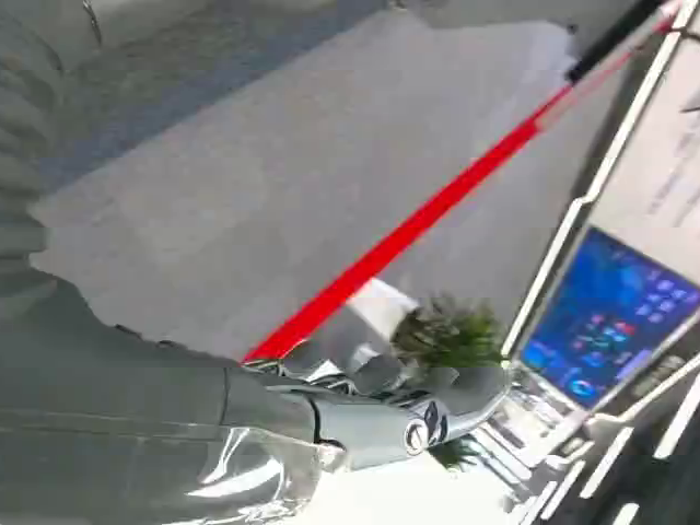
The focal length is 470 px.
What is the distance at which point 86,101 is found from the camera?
1216mm

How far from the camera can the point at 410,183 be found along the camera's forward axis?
286.1 centimetres

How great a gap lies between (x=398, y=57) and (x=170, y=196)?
116.5cm

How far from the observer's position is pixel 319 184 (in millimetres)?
2189

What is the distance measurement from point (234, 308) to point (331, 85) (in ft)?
3.613

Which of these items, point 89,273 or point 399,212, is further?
point 399,212

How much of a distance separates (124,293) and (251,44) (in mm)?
951

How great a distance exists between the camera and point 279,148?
6.078 feet

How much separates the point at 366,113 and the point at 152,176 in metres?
1.031

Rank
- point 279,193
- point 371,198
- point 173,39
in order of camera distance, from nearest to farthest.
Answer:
point 173,39
point 279,193
point 371,198

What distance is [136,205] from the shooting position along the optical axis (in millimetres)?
1513

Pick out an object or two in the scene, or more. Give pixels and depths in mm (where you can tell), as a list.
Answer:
- red barrier band (426,219)
- green plant (446,333): 2707 mm
- blue screen (609,318)

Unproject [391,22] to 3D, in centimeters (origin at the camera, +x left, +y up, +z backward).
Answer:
(-16.7, 97.3, -191.2)

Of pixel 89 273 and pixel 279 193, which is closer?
pixel 89 273

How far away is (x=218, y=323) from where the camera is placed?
2225 millimetres

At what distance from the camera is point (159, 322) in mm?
1916

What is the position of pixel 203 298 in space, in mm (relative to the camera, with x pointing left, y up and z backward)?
(624, -153, -2043)

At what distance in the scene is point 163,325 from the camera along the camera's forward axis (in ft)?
6.374
